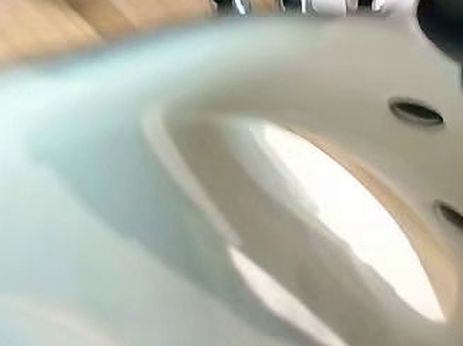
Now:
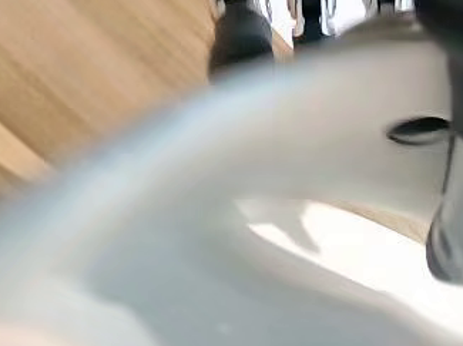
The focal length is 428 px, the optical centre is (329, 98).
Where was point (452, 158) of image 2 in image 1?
on the gripper
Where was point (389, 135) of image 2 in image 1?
on the gripper
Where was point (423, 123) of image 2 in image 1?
on the gripper
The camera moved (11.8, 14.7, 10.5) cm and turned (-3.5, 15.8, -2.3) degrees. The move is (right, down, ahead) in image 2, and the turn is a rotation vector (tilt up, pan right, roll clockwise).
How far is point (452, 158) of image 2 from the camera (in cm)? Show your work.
Match in image 1: it moves with the camera, so can't triangulate
Depth ≈ 6.7 cm
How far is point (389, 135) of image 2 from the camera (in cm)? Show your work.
Match in image 1: it moves with the camera, so can't triangulate
Depth ≈ 8.6 cm
